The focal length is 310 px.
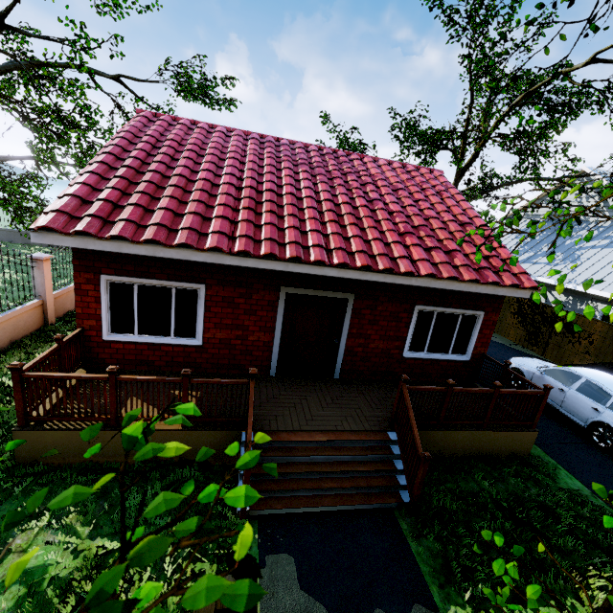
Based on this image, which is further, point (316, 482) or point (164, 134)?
point (164, 134)

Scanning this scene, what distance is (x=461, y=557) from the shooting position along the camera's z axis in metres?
4.63

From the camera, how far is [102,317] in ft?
20.9

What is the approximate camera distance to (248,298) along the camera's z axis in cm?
683

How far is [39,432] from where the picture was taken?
4.83 meters

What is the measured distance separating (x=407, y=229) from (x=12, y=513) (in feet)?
26.8

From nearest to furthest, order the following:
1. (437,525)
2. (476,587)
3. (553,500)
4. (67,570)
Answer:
1. (67,570)
2. (476,587)
3. (437,525)
4. (553,500)

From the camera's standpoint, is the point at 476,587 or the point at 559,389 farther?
the point at 559,389

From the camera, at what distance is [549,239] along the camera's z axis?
18.0 m

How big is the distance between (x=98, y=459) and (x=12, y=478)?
110 centimetres

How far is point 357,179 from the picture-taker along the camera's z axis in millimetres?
9398

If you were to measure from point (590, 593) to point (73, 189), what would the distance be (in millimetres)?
10665

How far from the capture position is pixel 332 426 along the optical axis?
5.93 metres

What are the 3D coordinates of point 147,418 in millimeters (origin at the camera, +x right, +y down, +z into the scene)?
(-2669, 1879, 5160)

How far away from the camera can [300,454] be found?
5.37m

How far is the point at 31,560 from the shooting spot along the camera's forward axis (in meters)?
3.78

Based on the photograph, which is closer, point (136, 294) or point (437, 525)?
point (437, 525)

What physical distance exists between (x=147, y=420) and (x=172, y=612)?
256 centimetres

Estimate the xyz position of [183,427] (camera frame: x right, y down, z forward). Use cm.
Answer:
(-213, 210, 531)

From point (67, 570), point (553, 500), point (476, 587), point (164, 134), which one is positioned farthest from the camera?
point (164, 134)

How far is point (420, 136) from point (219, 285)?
1718 centimetres

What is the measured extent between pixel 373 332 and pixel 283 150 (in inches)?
248

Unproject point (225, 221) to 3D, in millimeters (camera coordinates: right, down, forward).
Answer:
(-1676, -1756, 6348)
